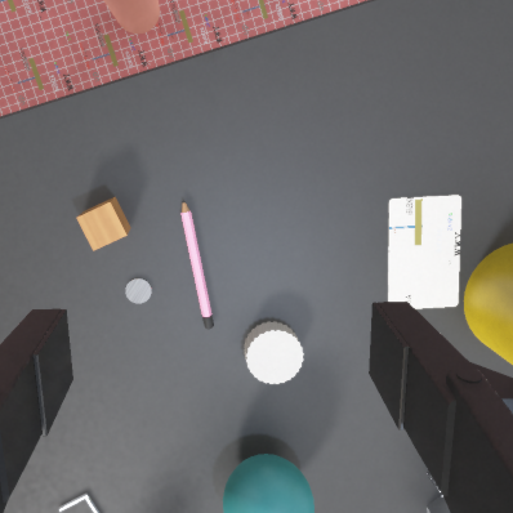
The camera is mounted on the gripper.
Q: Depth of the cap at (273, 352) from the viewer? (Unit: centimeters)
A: 38.4 centimeters
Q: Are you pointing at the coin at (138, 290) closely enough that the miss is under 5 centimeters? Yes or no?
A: No
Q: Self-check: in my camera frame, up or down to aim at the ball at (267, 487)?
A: Down
